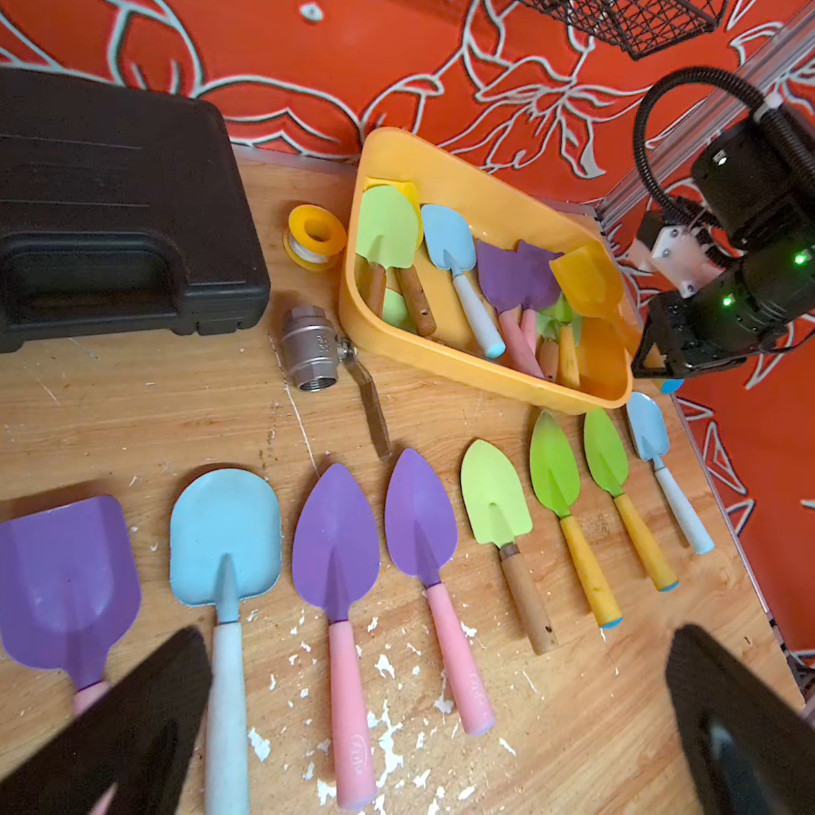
In the camera image, with column numbers increasing rightward, does the purple shovel seen at (337, 545) have a smaller or larger column number than the gripper? Answer in JSON.
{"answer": "smaller"}

Would the purple shovel seen at (337, 545) have a bigger row number than the yellow tape roll seen at (313, 241) in an image array where row 0 is the top? Answer in JSON.
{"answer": "yes"}

